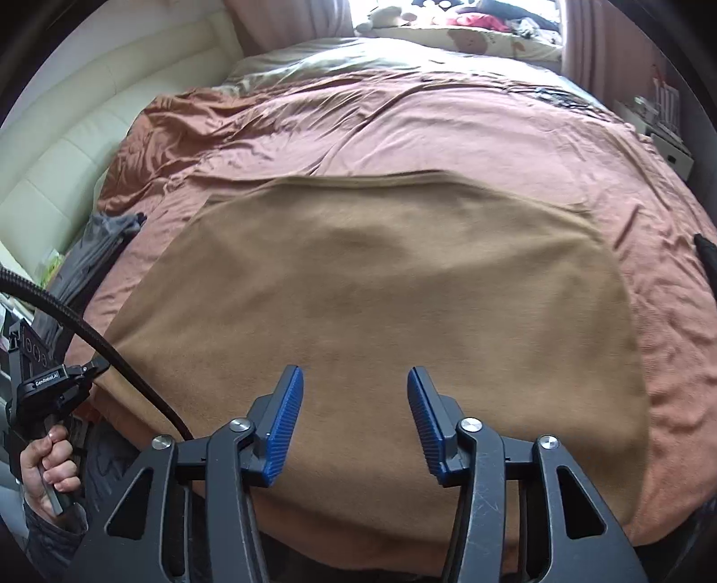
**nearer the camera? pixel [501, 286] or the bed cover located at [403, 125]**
Pixel [501, 286] is closest.

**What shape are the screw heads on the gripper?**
Round

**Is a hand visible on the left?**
Yes, a hand is visible on the left, holding a black device.

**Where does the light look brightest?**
At the window

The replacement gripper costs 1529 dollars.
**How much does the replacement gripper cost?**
The replacement gripper costs 1529 dollars.

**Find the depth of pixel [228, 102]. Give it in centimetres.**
That's 76.7 cm.

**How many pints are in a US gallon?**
There are 8 pints in a US gallon.

